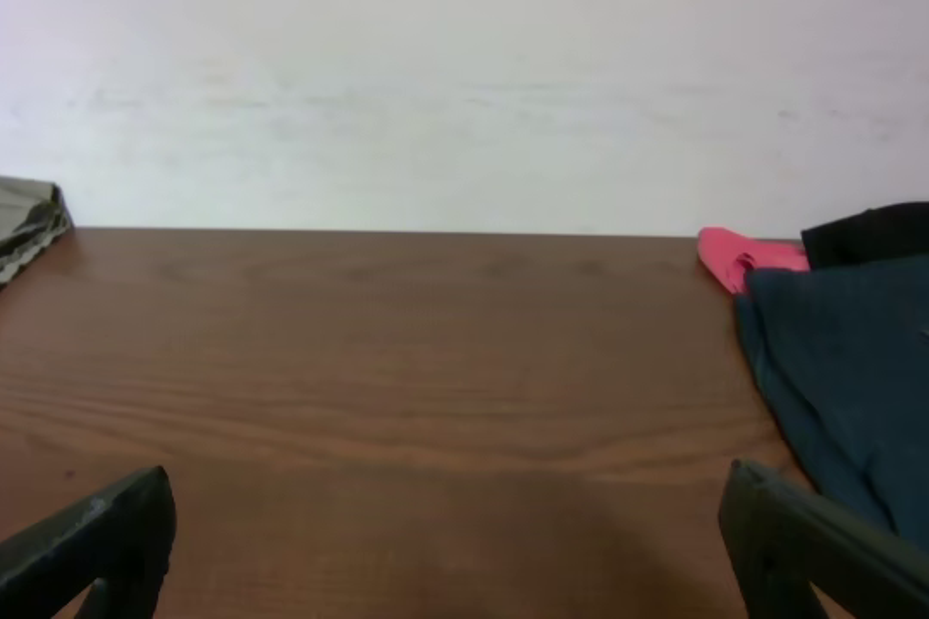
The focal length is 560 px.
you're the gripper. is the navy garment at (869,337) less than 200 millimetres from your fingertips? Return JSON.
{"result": false}

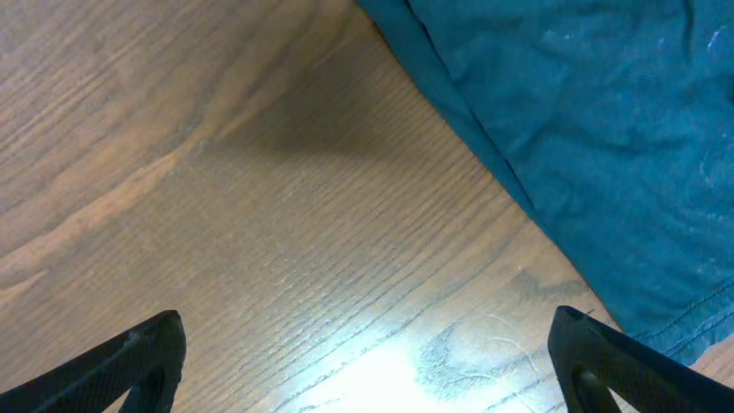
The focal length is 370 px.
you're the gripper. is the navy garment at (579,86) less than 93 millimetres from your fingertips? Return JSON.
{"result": false}

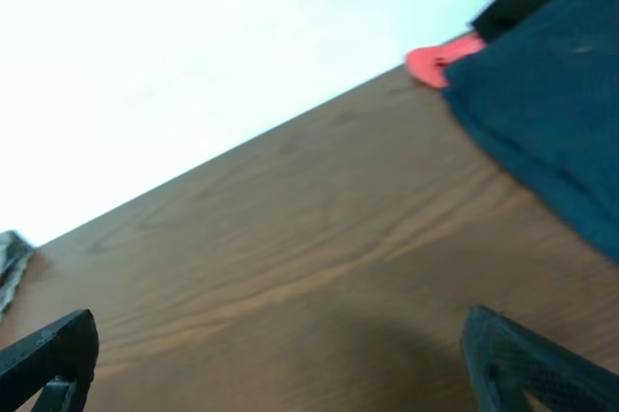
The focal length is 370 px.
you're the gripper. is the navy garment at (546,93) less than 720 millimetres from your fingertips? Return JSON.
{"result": true}

